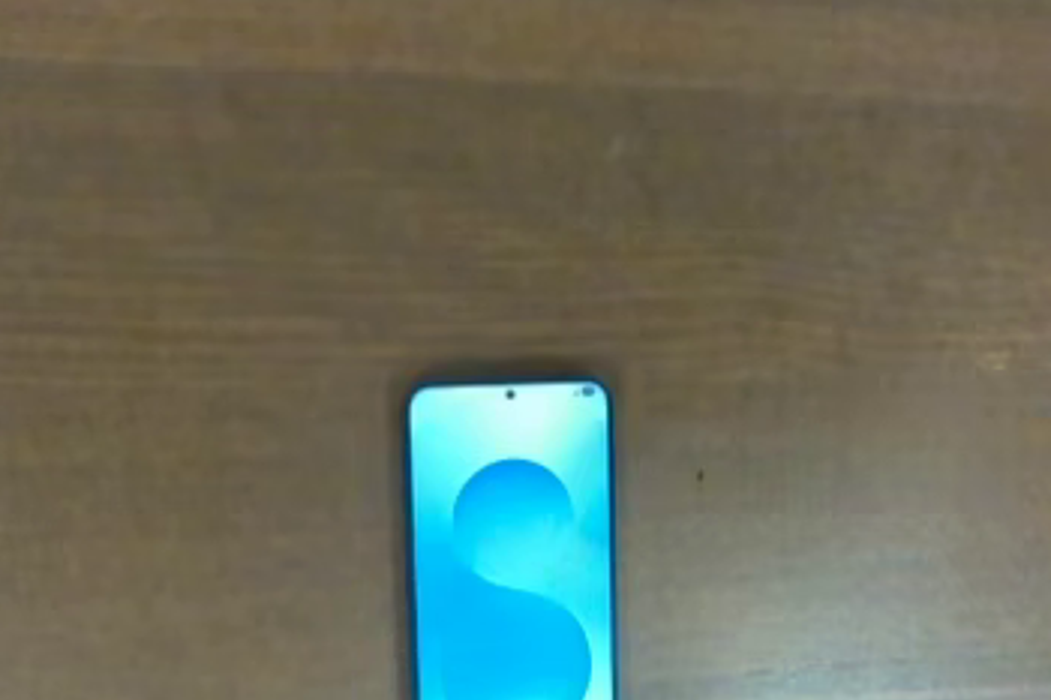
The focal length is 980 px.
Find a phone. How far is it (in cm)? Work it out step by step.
Location: (511, 443)
Edge pixels: (411, 603), (615, 598)
Apparent size = √((615 − 411)² + (603 − 598)²) = 204 px
Physical size ≈ 7.4 cm
Distance = focal length × physical size ÷ apparent size = 980 × 7.4 ÷ 204 = 35.5 cm
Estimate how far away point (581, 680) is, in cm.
35.4
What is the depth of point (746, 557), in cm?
37.6
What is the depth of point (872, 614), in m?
0.391
